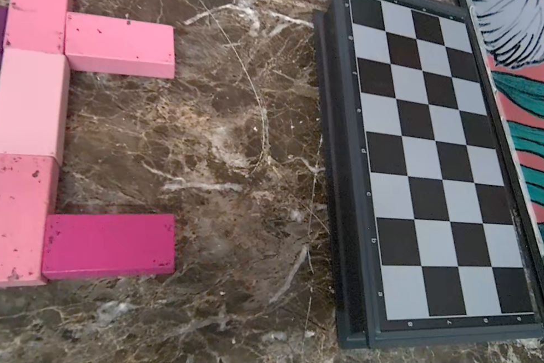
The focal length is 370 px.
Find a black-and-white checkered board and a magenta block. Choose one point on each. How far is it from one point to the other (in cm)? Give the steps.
Black-and-white checkered board: pixel (451, 262), depth ≈ 23.5 cm
Magenta block: pixel (95, 245), depth ≈ 19.0 cm
Gap in the image plane ≈ 19.9 cm
Depth gap = 23.5 - 19.0 = 4.5 cm
Total distance = sqrt(gap in the image plane^2 + depth gap^2) = sqrt(19.9^2 + 4.5^2) = 20.4 cm
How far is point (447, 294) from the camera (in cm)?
22.7
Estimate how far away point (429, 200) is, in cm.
24.4
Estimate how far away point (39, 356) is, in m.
0.179
